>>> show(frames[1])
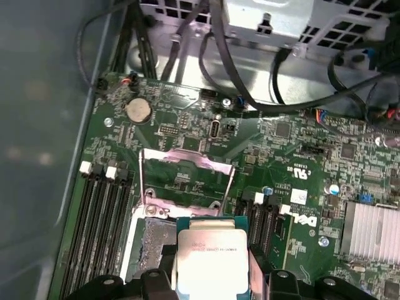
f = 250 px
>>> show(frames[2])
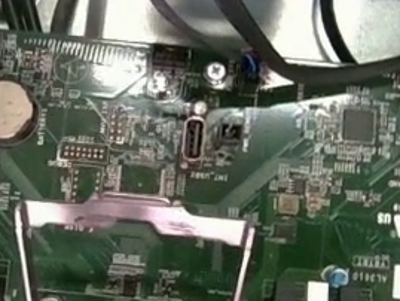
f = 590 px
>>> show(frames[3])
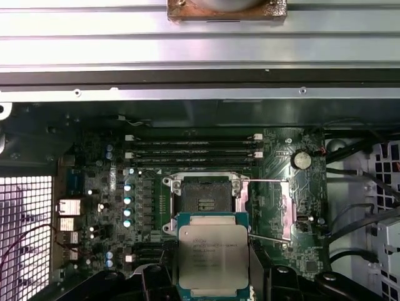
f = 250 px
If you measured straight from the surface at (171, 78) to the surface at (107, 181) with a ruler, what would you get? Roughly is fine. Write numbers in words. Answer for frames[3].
nineteen centimetres
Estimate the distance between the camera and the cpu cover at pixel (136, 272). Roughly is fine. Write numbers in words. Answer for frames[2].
twenty centimetres
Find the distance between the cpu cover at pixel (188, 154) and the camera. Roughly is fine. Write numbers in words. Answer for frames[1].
twenty-one centimetres
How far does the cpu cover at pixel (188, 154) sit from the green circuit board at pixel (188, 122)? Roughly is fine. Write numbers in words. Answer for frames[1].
three centimetres
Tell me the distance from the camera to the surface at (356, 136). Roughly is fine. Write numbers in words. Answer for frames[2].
twenty-one centimetres
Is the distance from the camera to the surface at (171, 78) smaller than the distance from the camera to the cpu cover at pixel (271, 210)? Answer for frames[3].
yes
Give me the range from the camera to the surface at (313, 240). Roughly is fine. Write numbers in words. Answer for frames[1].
twenty centimetres
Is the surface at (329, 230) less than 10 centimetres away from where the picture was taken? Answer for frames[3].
no
